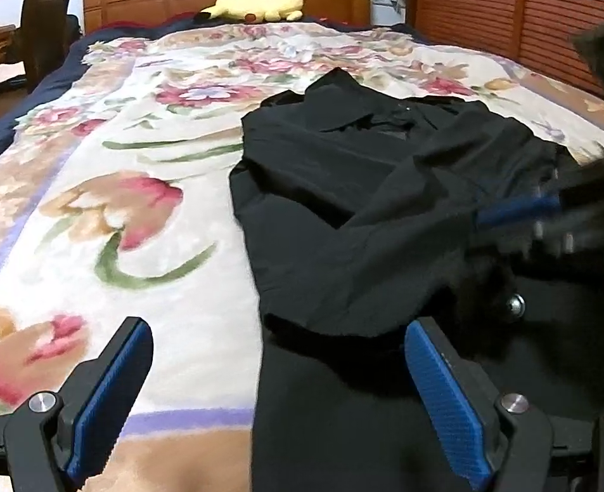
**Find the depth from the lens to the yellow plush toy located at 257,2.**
134.3 centimeters.

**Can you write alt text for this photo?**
Black garment lying on a floral bedspread, seen between the blue-padded fingers of a gripper.

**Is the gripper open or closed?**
The gripper is open, with its two fingers spread apart.

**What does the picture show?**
A black, partly folded garment lies on a bed with a floral cover, with blue-padded gripper fingers in the foreground, another gripper-like device at the right and a yellow object at the far end.

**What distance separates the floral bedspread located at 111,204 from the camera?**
32.4 centimeters.

